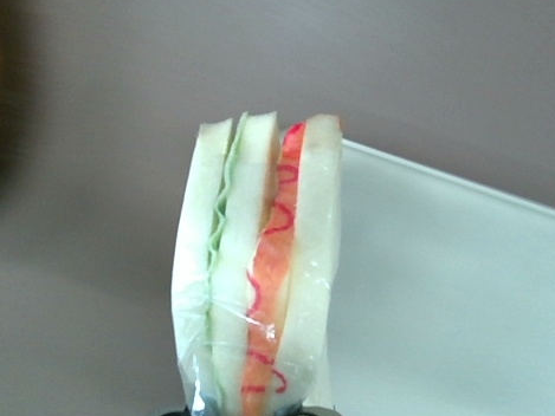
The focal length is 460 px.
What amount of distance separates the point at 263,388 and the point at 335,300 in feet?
0.691

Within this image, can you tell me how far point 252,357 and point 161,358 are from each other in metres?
0.265

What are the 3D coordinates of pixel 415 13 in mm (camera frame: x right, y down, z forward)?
(80, -112, 269)

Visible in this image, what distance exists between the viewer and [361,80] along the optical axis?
0.283m

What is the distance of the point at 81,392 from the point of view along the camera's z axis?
376 millimetres

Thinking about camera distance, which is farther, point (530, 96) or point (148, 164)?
point (148, 164)

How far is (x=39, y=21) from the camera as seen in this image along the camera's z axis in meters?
0.297

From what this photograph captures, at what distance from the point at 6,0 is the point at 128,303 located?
0.702 ft

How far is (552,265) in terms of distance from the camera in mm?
294

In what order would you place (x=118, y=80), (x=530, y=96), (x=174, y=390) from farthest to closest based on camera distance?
(x=174, y=390)
(x=118, y=80)
(x=530, y=96)

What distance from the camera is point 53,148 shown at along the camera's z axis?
0.319 m

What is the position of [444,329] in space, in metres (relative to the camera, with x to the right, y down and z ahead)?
(0.118, 0.086, 0.316)

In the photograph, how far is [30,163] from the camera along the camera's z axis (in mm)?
324

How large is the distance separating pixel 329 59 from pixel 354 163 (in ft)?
0.213

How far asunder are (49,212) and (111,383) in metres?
0.148

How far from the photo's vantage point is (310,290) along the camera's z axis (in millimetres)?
122

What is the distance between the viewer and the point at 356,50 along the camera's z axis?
0.279 m

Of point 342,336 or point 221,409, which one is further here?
point 342,336

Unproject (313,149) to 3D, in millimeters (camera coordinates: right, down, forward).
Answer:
(10, -17, 136)

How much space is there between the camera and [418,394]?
332mm

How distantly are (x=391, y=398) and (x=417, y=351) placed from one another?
4.5 centimetres

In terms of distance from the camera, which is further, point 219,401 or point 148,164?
point 148,164

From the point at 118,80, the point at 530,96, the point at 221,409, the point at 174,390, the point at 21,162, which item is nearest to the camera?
the point at 221,409
